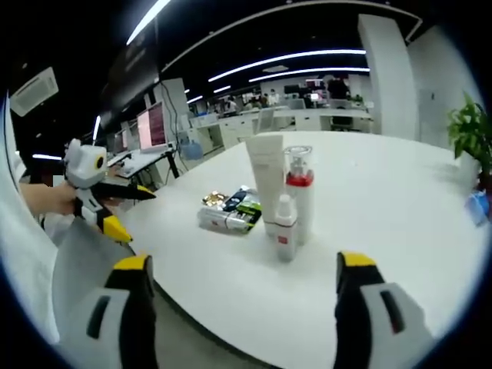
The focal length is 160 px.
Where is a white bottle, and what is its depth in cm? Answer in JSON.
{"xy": [286, 214], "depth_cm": 19.8}
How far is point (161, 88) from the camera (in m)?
3.688
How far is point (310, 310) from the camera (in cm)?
15.0
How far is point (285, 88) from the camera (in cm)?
462.1
